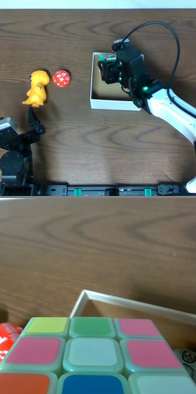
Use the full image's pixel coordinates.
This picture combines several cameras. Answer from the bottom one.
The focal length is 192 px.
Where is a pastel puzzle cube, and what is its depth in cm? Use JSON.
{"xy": [92, 360], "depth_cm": 7.3}
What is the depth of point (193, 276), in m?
0.25
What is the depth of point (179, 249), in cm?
27.0
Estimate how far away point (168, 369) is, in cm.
6.9
